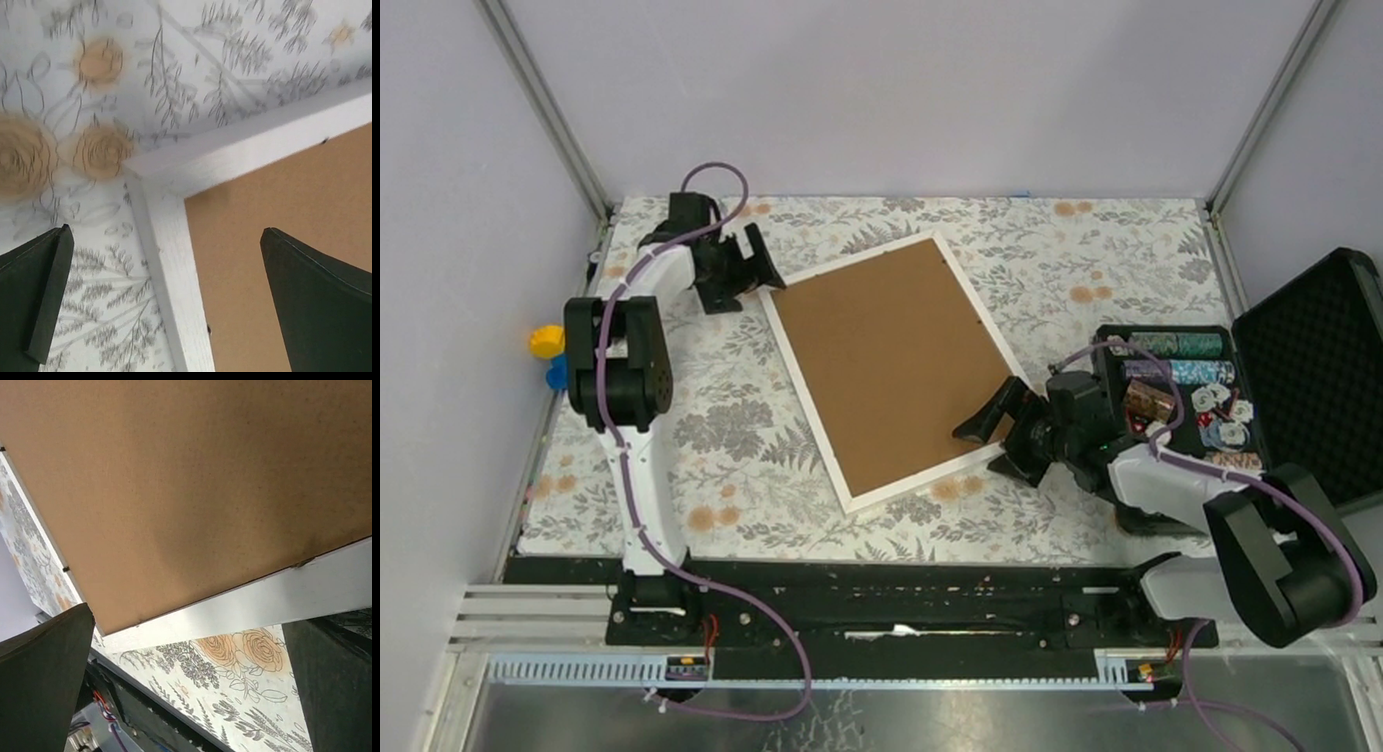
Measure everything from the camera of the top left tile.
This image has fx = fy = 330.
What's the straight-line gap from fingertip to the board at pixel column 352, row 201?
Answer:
14.6 cm
